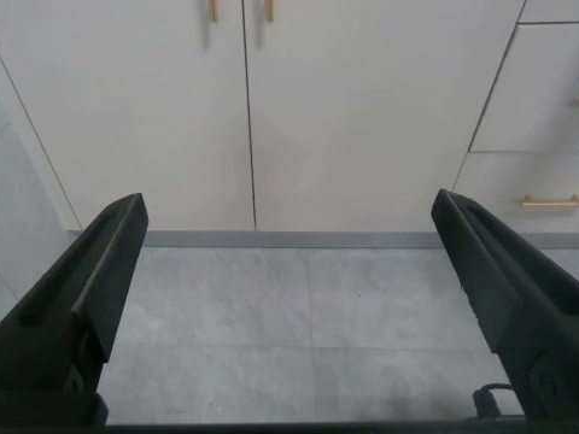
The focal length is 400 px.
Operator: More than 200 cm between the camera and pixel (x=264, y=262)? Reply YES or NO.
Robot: NO
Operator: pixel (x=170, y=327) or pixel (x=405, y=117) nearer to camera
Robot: Pixel (x=405, y=117) is nearer.
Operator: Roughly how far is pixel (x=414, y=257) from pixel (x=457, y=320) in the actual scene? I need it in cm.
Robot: About 19.0 cm.
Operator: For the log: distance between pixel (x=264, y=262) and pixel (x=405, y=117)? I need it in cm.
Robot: Straight line: 49.4 cm.
